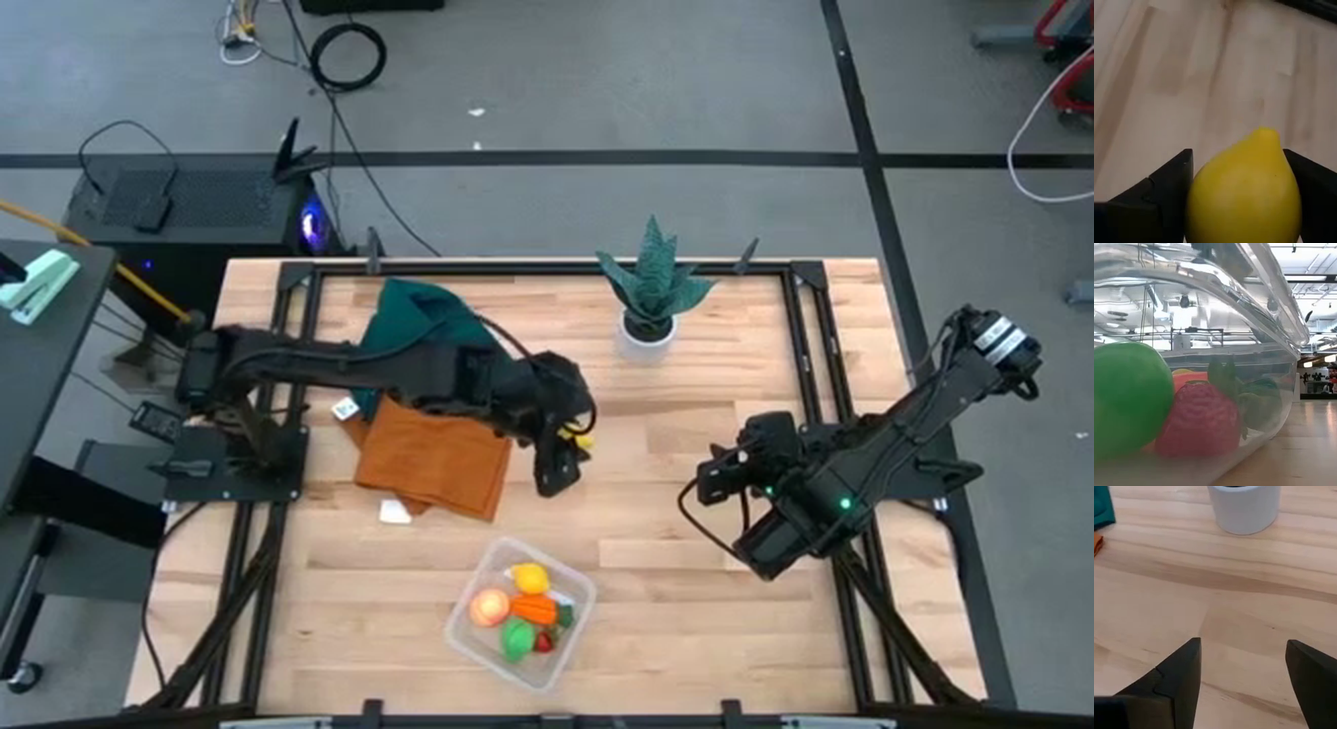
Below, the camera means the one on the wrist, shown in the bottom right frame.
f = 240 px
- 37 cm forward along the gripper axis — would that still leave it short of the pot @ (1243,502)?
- no
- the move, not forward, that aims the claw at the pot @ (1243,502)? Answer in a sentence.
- In the wrist camera view, aligning the jaws with the pot @ (1243,502) takes a move of 2.0 cm to the right and 7.7 cm up.
